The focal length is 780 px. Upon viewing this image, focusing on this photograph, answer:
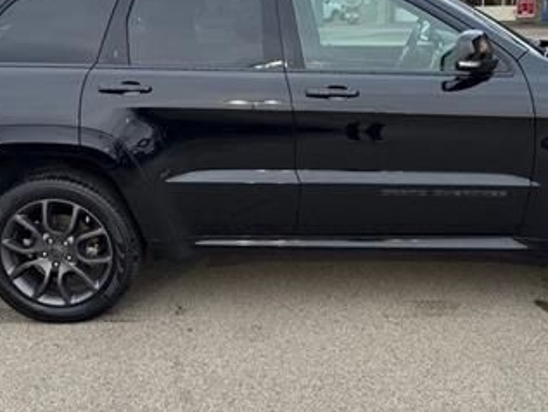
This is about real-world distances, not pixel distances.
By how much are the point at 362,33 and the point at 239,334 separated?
165cm

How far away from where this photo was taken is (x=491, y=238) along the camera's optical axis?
388 centimetres

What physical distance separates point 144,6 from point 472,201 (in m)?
1.93

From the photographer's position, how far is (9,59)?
4.03m

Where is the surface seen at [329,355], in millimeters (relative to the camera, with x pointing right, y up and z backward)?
(261, -697, -3668)

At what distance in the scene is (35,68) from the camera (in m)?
3.97

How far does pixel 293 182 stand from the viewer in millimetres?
3869

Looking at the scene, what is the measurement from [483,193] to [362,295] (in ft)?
3.13

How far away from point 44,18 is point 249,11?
107 cm

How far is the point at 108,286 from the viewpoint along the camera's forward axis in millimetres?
4114

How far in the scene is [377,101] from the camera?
372 cm

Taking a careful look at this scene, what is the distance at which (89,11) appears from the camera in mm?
4009

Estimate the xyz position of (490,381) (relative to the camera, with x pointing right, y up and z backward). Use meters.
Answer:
(0.93, -0.76, -3.35)

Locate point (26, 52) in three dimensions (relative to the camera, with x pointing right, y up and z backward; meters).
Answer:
(-1.26, 0.78, -4.03)

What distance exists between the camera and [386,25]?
12.8 ft

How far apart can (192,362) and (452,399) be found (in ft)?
3.93

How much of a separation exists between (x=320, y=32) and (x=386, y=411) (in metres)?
1.87

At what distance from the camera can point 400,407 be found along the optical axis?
126 inches
